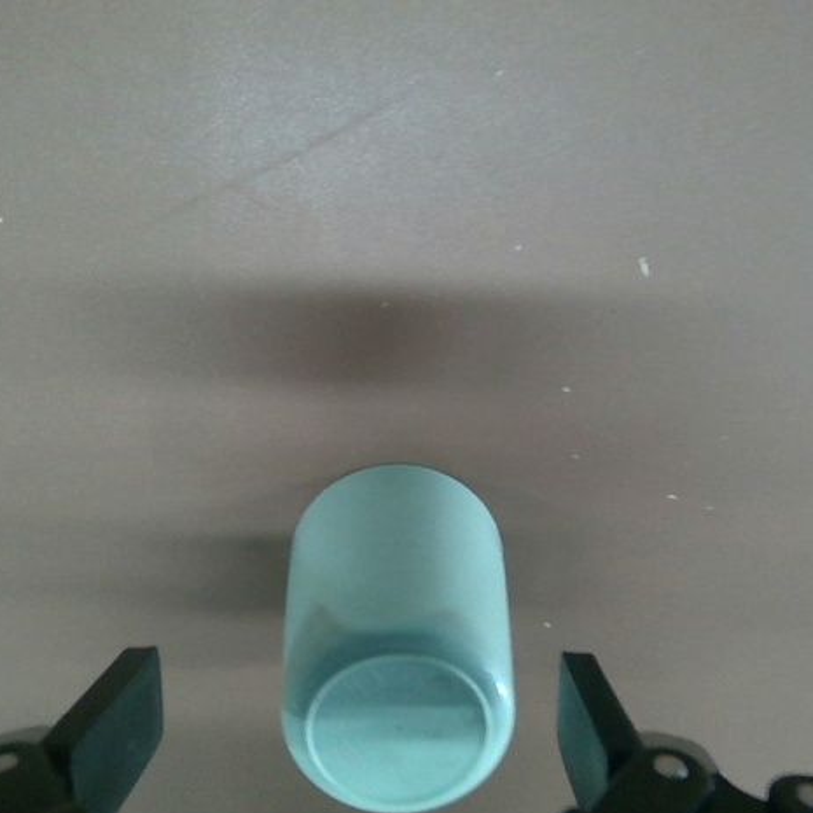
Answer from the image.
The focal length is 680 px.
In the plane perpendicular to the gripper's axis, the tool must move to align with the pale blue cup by 0.8cm to the right and 1.2cm up.
